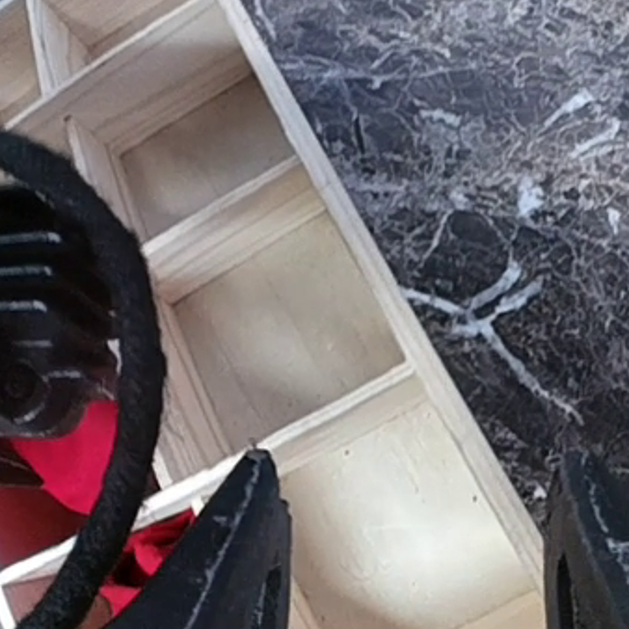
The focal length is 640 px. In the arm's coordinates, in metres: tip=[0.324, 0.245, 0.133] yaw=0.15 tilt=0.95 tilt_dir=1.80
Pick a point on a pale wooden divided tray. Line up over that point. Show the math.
Pale wooden divided tray: pixel (125, 58)
Where the gripper would land: (461, 482)
Error right in the image ≈ -0.117 m
Error up in the image ≈ 0.141 m
Image right, in the arm's axes = (cos(yaw), sin(yaw)) = (cos(0.15), sin(0.15)) = (0.989, 0.149)
Image up, in the arm's axes = (-sin(yaw), cos(yaw)) = (-0.149, 0.989)
Move = error right × image right + error up × image up = -0.117 × (0.989, 0.149) + 0.141 × (-0.149, 0.989) = (-0.137, 0.122) m
New position = tip + move = (0.324, 0.245) + (-0.137, 0.122) = (0.187, 0.367) m
Distance to move = √((-0.137)² + 0.122²) = 0.183 m
Lined up already (within 0.02 m)? 0.183 ≥ 0.02, so no
